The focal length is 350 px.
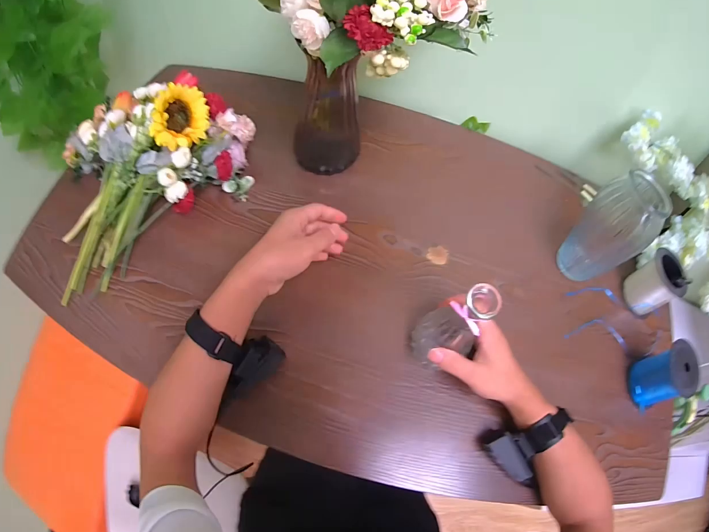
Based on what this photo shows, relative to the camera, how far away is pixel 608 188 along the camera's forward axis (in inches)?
14.04

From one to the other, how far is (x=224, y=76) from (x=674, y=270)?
0.98m

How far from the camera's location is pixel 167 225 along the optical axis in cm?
45.0

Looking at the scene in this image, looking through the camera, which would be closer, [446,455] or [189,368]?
[189,368]

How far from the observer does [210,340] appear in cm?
31.9

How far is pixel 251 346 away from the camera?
1.114ft

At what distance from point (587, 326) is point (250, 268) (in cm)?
45.5

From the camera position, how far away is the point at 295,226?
0.36m

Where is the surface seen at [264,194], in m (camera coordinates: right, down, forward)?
(-0.131, -0.102, 0.492)

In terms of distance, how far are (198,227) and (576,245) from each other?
0.54 meters

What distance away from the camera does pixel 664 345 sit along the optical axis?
42.6 centimetres

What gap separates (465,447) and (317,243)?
28.5 cm

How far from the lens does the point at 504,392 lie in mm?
325

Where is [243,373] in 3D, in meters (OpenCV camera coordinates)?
(-0.115, 0.111, 0.339)

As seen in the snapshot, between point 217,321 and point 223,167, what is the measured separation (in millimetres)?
229

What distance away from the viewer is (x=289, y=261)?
1.118 feet

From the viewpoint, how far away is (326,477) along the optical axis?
373 millimetres

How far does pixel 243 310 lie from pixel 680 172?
0.67m

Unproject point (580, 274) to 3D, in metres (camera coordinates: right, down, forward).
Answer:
(0.343, 0.016, 0.458)
